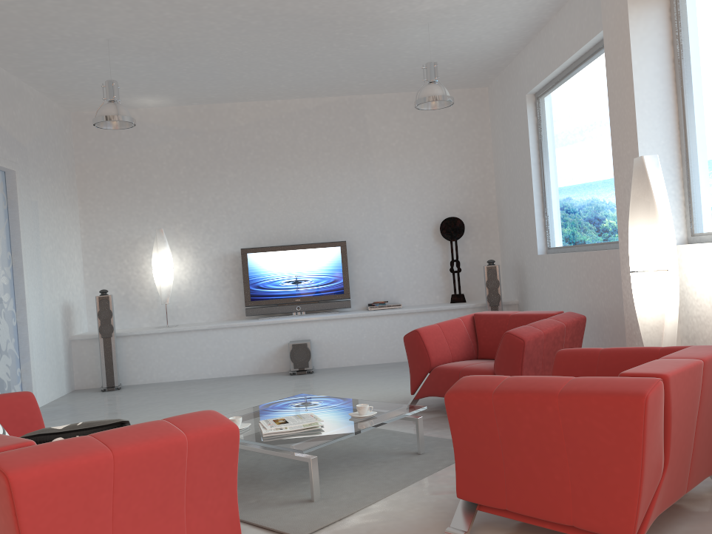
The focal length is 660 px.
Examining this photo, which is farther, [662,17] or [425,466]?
[662,17]

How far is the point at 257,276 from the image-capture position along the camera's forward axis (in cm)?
841

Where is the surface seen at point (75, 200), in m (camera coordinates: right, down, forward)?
(-3.60, -0.85, 8.44)

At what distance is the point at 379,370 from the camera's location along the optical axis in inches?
299

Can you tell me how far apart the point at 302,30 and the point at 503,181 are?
11.4ft

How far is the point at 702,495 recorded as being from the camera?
3.14m

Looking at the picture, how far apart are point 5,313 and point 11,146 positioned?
1712mm

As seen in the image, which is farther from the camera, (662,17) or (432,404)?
(432,404)

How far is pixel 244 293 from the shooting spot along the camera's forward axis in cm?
840

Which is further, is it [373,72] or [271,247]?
[271,247]

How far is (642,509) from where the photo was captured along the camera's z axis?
241 cm

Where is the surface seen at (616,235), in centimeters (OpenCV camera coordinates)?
(226, -27, 568)

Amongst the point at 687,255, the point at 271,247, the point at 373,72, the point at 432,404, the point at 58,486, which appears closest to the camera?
the point at 58,486

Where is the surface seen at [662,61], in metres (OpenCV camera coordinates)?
(2.13, -1.43, 4.56)

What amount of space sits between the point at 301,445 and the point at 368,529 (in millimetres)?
627

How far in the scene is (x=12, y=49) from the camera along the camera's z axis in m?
6.16

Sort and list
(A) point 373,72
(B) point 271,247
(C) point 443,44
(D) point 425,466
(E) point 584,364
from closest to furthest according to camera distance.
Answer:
(E) point 584,364 < (D) point 425,466 < (C) point 443,44 < (A) point 373,72 < (B) point 271,247

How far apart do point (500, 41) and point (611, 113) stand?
2483mm

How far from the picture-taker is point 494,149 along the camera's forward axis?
345 inches

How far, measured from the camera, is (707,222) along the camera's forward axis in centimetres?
436

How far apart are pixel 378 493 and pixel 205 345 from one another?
16.2ft

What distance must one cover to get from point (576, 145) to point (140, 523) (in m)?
5.45

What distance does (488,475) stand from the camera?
2841 millimetres
